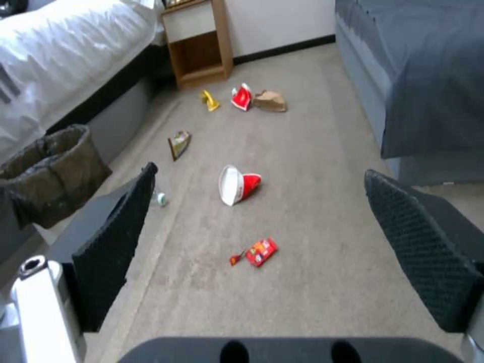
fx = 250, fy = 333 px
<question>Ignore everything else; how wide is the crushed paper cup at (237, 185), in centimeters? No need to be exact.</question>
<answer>Close to 11 centimeters.</answer>
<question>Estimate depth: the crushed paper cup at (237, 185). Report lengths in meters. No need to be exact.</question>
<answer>It's about 0.78 meters away.</answer>
